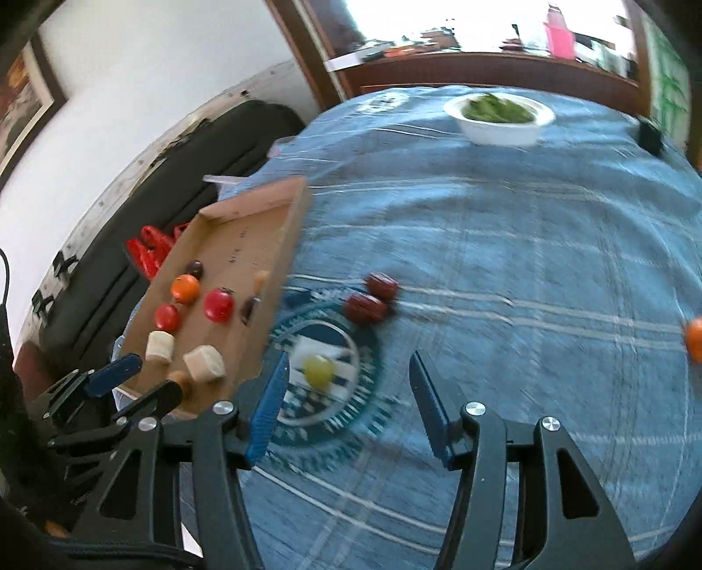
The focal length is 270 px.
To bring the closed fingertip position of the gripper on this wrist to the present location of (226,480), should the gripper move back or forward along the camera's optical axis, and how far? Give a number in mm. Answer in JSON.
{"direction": "back", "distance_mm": 82}

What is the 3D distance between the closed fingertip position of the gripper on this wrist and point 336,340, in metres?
0.07

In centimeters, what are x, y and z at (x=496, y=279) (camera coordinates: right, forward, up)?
(10.8, 17.7, 0.7)

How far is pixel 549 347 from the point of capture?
0.13 metres

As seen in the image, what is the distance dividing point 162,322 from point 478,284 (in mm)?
310

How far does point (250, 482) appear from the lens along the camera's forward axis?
14.3 centimetres

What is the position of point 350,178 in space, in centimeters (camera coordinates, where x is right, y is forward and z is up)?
(0.4, 33.2, 14.4)

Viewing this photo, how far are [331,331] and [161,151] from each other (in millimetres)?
1371

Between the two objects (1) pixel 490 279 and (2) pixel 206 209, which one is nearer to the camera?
(1) pixel 490 279

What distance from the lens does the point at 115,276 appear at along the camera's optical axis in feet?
2.79

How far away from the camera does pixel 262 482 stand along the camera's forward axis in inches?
5.58

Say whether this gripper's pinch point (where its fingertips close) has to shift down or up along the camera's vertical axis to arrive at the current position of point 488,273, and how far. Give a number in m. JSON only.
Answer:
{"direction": "up", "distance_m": 0.048}

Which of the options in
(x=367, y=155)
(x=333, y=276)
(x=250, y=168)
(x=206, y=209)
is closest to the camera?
(x=333, y=276)

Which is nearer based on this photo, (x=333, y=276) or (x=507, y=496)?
(x=507, y=496)

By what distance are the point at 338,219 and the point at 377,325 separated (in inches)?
5.59

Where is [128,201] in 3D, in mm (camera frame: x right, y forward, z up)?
(-969, 856, 386)

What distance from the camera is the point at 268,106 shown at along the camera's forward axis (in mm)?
1039

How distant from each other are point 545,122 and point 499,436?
330 millimetres

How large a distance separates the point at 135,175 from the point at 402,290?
1.40m

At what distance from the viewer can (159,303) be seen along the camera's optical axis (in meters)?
0.29

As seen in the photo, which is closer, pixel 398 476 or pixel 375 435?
pixel 398 476

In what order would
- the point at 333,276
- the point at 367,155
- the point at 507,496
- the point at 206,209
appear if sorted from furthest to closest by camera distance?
the point at 206,209, the point at 367,155, the point at 333,276, the point at 507,496

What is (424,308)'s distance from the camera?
0.611ft

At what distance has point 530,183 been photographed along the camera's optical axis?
218mm

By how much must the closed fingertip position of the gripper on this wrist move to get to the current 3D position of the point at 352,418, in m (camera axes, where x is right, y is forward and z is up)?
(0.002, 0.028, -0.045)

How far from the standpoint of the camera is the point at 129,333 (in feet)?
0.81

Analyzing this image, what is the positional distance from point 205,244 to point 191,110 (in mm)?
1182
